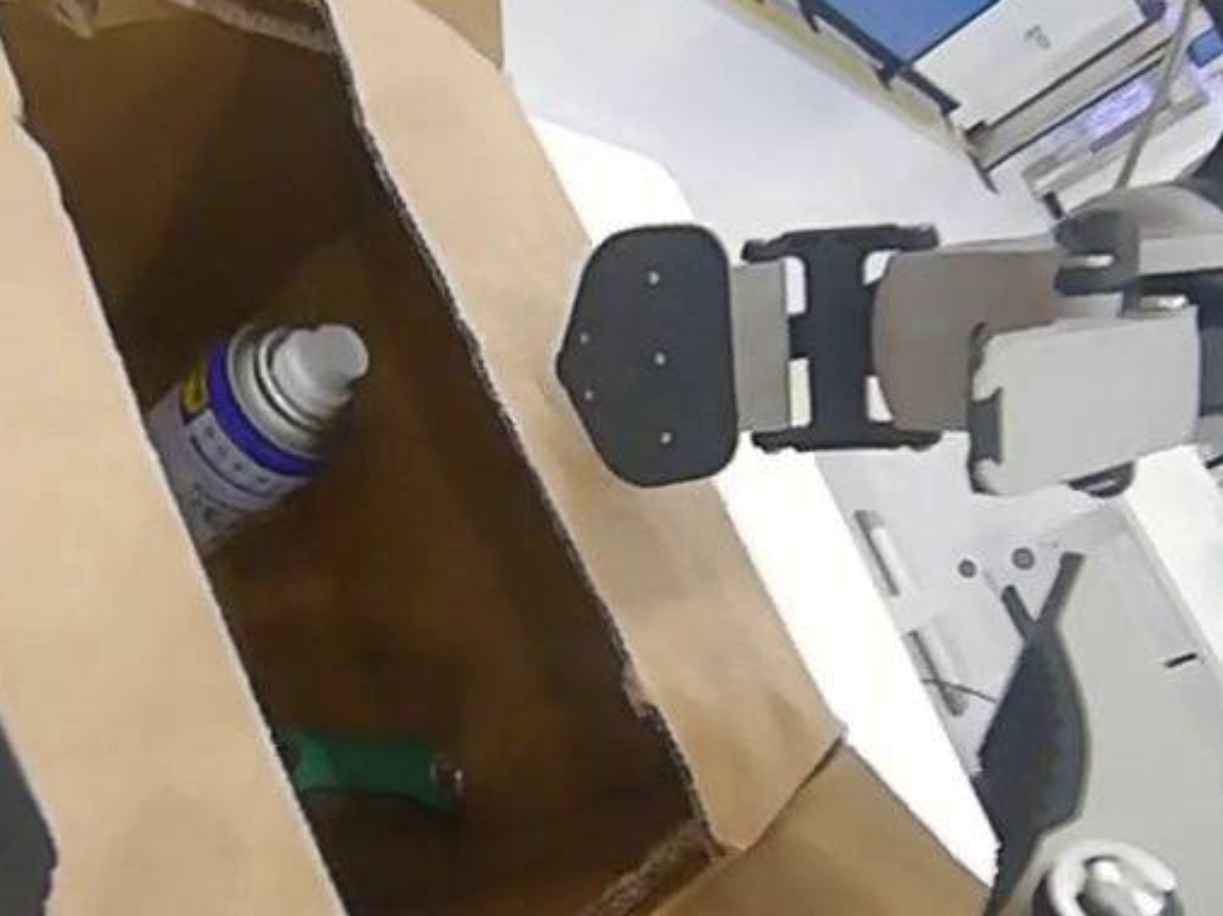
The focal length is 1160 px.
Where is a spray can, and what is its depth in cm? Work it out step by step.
Location: (262, 414)
Edges: (210, 349), (306, 480)
Size in pixels = sqrt((306 - 210)^2 + (480 - 349)^2) = 162 px
True size: about 4.4 cm
Depth = focal length * true size / size in pixels = 1160 * 4.4 / 162 = 31.5 cm
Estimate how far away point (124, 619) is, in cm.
18.4
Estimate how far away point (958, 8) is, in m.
4.252
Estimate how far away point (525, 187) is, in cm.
33.4
